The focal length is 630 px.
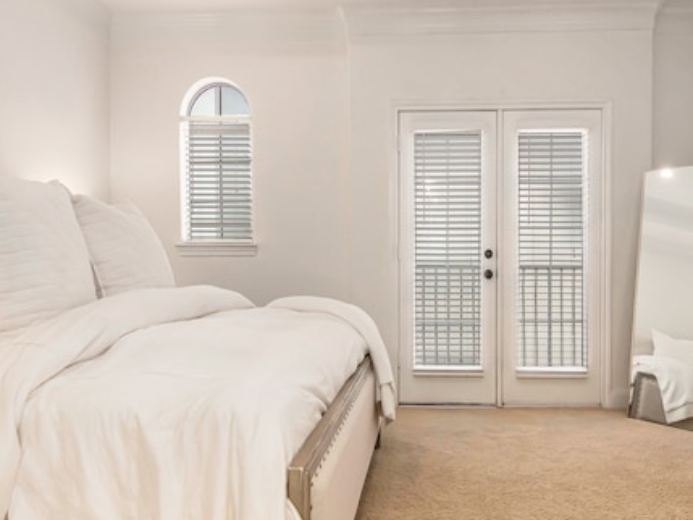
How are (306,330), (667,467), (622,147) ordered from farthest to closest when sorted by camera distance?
(622,147), (667,467), (306,330)

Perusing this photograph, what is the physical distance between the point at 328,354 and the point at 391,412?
0.85 m

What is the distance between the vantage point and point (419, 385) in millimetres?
4180

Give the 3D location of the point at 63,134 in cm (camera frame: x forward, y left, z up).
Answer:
(398, 168, 74)

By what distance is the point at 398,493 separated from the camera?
258cm

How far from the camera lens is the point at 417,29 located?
4.20m

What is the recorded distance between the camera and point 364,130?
13.9 ft

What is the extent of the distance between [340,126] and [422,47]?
29.6 inches

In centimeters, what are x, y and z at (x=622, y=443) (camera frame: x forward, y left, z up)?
(321, -147, -98)

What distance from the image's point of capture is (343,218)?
436 centimetres

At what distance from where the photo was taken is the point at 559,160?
13.4 feet

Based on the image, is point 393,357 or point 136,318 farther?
point 393,357

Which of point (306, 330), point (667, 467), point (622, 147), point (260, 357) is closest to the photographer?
point (260, 357)

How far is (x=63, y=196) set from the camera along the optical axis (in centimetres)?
264

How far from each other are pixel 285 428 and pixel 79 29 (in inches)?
144

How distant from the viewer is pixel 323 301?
9.88ft

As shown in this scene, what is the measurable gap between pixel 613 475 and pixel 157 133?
3586mm

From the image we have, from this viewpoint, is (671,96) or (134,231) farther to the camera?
(671,96)

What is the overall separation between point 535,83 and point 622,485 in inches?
103

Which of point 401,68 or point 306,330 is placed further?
point 401,68

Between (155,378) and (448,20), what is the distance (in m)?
3.40

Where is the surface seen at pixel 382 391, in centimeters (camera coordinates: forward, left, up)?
(280, -16, -59)

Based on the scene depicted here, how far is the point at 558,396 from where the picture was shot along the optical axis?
4064 mm
